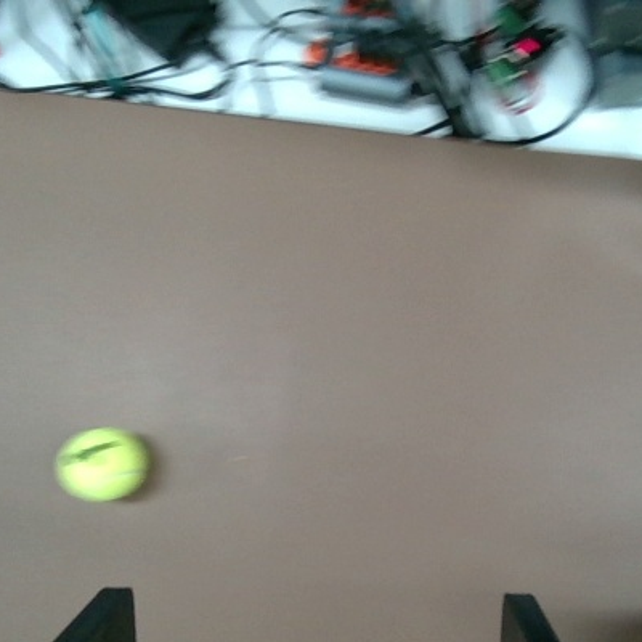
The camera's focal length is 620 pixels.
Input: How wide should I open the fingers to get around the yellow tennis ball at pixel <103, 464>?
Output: 84 mm
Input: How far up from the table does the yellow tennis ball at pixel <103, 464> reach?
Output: I'd say 55 mm.
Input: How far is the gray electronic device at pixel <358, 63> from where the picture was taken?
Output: About 603 mm from the camera.
